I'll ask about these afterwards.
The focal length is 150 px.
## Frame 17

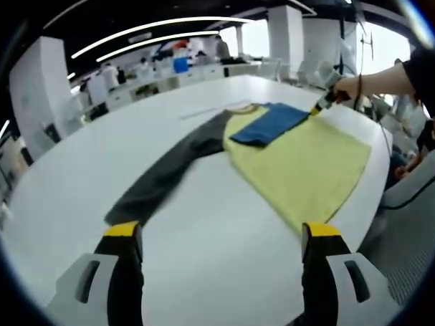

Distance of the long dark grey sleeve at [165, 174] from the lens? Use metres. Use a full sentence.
From where the picture was taken, the long dark grey sleeve at [165, 174] is about 0.287 metres away.
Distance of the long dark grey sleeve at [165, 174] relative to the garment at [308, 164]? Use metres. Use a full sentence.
Taking depth into account, the garment at [308, 164] and the long dark grey sleeve at [165, 174] are 0.289 metres apart.
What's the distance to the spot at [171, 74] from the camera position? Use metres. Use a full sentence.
The photo places the spot at [171, 74] at a depth of 2.025 metres.
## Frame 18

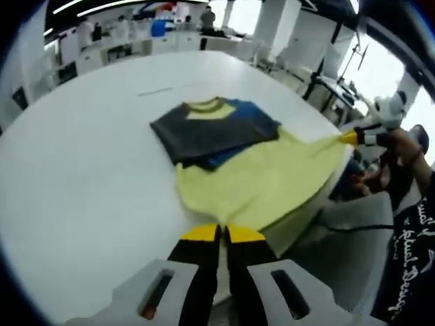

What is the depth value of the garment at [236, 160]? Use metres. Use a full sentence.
The photo places the garment at [236, 160] at a depth of 0.319 metres.
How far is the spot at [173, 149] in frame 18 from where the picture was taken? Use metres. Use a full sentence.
The spot at [173, 149] in frame 18 lies at roughly 0.300 metres from the camera.
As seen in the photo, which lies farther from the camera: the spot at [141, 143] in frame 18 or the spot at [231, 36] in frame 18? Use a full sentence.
Of the two, the spot at [141, 143] in frame 18 and the spot at [231, 36] in frame 18, the farther is the spot at [231, 36] in frame 18.
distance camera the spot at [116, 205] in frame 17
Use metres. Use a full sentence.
The spot at [116, 205] in frame 17 sits 0.238 metres from the camera.
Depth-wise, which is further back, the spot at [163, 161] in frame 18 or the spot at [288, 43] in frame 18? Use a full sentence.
As for the spot at [163, 161] in frame 18 and the spot at [288, 43] in frame 18, the farther away is the spot at [288, 43] in frame 18.
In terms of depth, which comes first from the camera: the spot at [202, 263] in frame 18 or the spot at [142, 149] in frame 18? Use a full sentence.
Of the spot at [142, 149] in frame 18 and the spot at [202, 263] in frame 18, the one nearer the lens is the spot at [202, 263] in frame 18.
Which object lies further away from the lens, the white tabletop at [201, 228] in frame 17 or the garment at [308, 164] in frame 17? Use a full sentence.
Of the two, the white tabletop at [201, 228] in frame 17 and the garment at [308, 164] in frame 17, the farther is the garment.
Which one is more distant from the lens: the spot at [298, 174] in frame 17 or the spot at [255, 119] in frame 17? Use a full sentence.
Of the spot at [298, 174] in frame 17 and the spot at [255, 119] in frame 17, the one farther from the camera is the spot at [255, 119] in frame 17.
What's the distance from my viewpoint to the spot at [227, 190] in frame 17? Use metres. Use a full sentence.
From the lens, the spot at [227, 190] in frame 17 is about 0.249 metres away.
